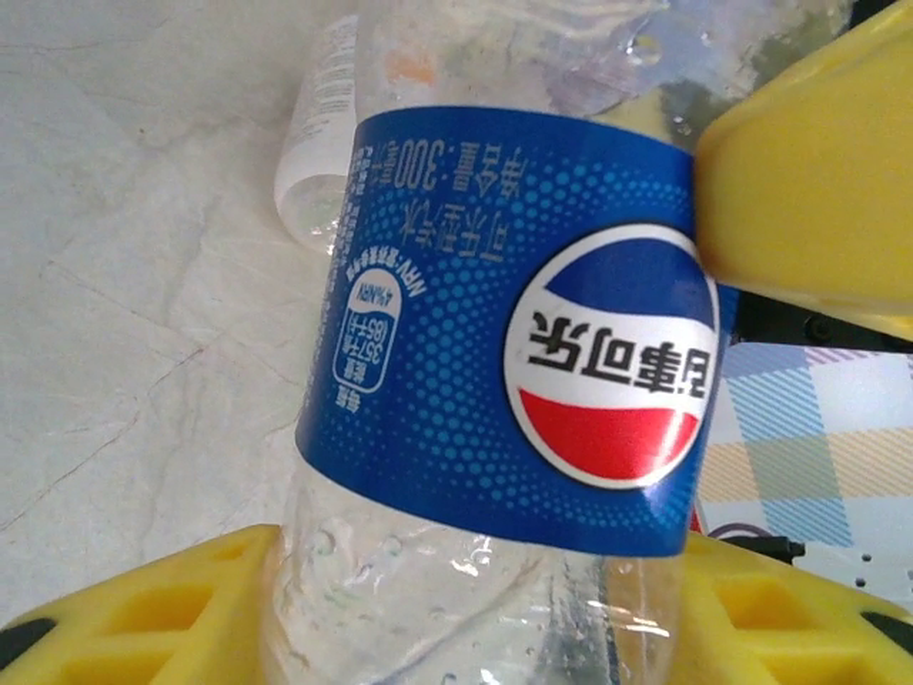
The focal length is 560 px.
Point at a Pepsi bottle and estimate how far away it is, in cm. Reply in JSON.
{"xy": [502, 428], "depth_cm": 5.4}
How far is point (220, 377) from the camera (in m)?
0.22
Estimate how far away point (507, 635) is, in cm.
6.1
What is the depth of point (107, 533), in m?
0.18
